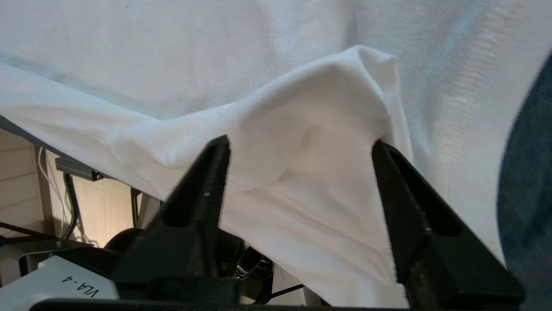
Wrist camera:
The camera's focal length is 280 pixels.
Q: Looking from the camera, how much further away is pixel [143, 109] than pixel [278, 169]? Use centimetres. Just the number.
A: 3.2
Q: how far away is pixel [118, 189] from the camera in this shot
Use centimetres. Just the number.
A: 116.6
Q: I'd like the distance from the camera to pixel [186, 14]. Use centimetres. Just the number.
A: 15.7
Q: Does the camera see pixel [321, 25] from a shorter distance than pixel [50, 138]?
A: yes
